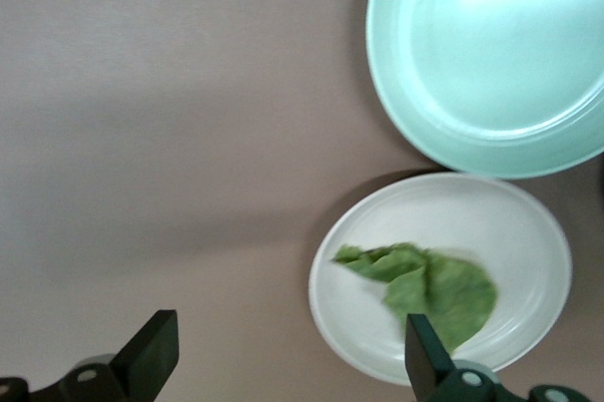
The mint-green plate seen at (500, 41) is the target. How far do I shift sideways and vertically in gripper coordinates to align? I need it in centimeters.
right 13.1 centimeters, then up 14.9 centimeters

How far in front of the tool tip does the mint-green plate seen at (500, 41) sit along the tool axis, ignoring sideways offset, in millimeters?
approx. 102 millimeters

